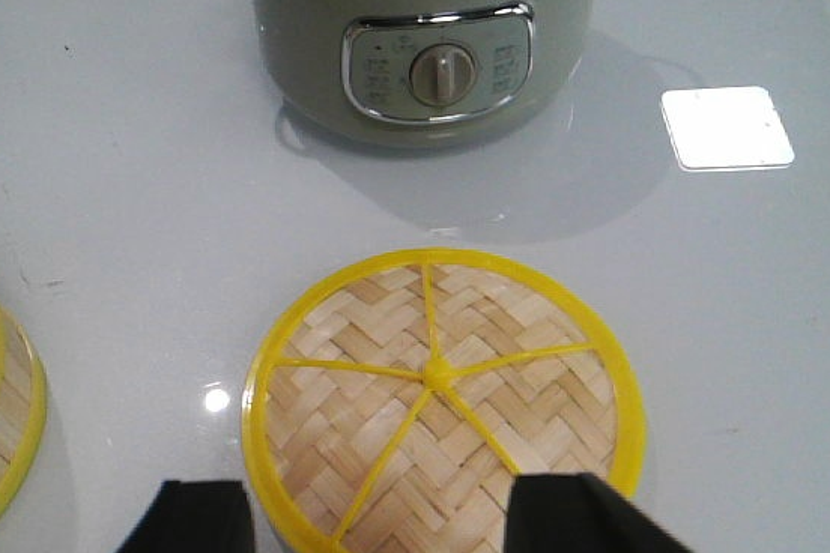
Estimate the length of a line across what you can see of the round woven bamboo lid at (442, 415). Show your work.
Real size ≈ 21.8 cm
Opposite edges: (293, 549), (574, 297)
Size in the image = √((574 - 293)² + (549 - 297)²) = 377 px
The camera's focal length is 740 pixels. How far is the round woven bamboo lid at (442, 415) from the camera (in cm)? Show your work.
Distance = focal length · real size / size in the image = 740 · 21.8 / 377 = 42.8 cm
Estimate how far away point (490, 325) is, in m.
0.42
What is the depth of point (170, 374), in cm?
45.5
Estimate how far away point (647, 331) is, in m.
0.45
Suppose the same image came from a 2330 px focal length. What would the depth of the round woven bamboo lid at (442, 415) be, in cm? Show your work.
Distance = focal length · real size / size in the image = 2330 · 21.8 / 377 = 134.7 cm
